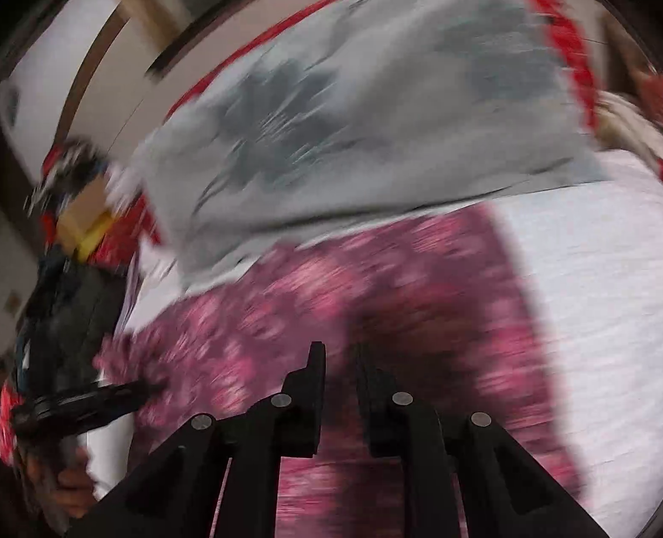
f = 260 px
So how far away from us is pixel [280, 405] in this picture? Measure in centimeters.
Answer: It's about 7.3 centimeters away.
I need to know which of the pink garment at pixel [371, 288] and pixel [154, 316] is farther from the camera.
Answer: The more distant is pixel [154, 316].
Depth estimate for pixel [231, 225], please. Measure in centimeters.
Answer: It's 30.6 centimeters away.
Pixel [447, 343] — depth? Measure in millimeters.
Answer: About 147 millimeters.
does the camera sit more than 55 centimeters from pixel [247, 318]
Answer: nope
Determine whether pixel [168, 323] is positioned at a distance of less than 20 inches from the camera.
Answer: yep
